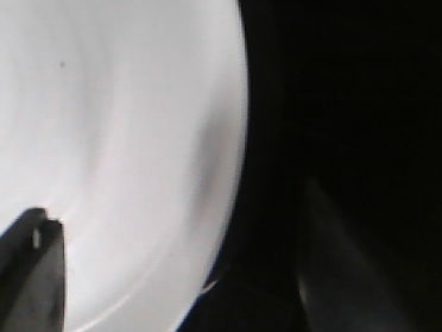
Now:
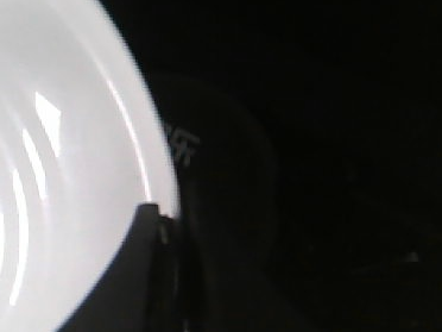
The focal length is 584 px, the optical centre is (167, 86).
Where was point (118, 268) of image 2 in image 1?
on the gripper
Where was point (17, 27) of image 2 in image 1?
out of view
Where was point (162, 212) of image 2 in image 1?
on the gripper
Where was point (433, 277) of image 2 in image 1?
out of view
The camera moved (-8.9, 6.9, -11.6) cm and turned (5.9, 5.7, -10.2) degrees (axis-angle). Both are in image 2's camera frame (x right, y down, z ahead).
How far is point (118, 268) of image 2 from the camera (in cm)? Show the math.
Same point in image 1: it moves with the camera, so can't triangulate
Depth ~ 8.8 cm
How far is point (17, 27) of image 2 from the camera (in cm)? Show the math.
Same point in image 1: out of view, so can't triangulate
Depth ~ 13.5 cm
